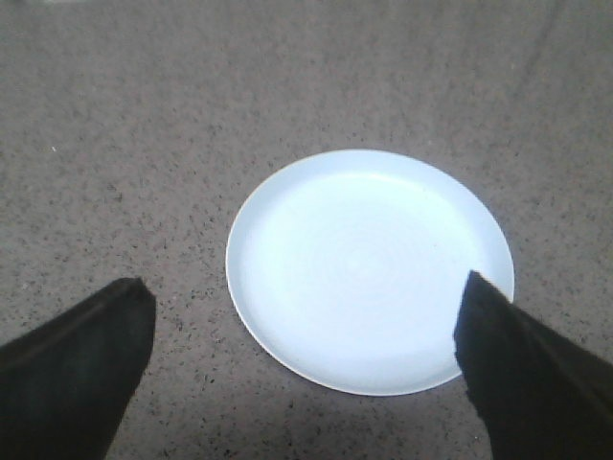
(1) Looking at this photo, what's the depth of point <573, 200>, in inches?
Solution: approximately 13.9 inches
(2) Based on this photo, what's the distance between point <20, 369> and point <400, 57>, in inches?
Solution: approximately 18.0 inches
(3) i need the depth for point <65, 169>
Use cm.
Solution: approximately 37.2 centimetres
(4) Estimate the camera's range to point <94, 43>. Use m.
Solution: approximately 0.478 metres
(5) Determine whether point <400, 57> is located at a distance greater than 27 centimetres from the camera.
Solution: yes
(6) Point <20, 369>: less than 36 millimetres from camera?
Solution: no
